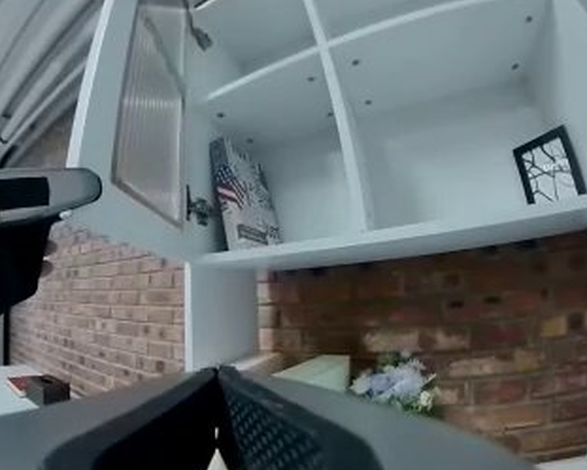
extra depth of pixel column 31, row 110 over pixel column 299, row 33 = 639 mm
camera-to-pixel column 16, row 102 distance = 1482 mm
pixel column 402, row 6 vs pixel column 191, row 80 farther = pixel column 402, row 6
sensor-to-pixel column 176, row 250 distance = 405 mm
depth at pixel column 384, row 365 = 566 mm
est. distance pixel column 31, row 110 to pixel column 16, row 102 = 524 mm
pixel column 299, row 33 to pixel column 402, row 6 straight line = 281 mm
